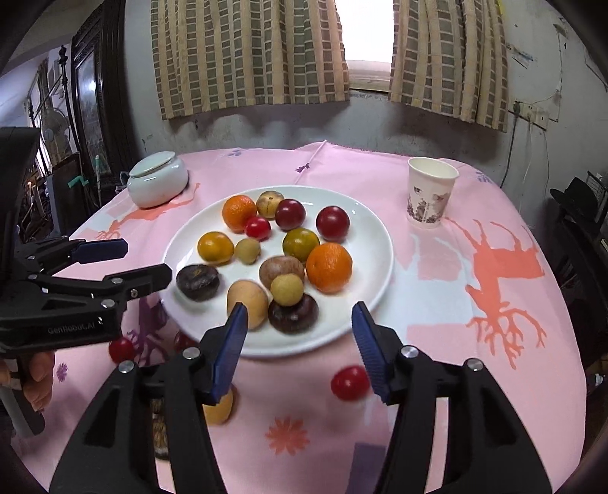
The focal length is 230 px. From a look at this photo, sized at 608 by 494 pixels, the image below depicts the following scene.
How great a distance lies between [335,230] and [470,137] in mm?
882

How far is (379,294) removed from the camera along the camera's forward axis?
18.1 centimetres

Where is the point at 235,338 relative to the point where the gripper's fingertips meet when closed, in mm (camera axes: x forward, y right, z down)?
(-33, -31, 4)

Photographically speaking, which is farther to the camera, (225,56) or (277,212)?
(225,56)

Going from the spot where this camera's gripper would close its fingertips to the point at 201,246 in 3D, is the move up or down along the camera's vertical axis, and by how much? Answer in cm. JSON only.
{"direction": "up", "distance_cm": 3.8}

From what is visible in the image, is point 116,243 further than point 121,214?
No

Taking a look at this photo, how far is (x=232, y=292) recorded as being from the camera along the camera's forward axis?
17.9cm

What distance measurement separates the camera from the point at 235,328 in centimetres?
9.9

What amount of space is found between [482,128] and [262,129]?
0.957m

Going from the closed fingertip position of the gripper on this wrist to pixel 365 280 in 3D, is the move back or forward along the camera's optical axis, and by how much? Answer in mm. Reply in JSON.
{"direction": "forward", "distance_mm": 94}

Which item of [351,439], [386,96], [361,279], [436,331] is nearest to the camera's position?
[351,439]

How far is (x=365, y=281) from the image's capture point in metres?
0.222

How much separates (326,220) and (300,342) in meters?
0.142

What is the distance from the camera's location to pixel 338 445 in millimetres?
121

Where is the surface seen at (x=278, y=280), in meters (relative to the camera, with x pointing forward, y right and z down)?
(0.181, -0.018, 0.025)

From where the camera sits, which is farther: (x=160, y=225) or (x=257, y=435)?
(x=160, y=225)

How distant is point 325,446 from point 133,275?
0.571ft

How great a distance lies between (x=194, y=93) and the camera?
0.797 m

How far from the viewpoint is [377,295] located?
0.182 metres

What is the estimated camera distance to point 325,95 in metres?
0.707

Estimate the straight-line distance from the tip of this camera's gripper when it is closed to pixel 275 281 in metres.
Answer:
0.058

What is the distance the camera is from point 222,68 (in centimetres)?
75.8

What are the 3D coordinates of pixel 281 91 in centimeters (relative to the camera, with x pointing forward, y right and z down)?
(66.1, -6.5, -53.2)

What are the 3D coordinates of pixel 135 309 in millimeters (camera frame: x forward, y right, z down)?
(210, -188, 70)

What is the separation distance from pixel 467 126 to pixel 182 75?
3.978 feet

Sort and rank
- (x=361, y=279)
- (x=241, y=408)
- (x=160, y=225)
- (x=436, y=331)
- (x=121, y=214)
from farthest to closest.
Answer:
(x=121, y=214) → (x=160, y=225) → (x=361, y=279) → (x=436, y=331) → (x=241, y=408)

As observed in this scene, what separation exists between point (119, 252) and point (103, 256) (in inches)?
0.73
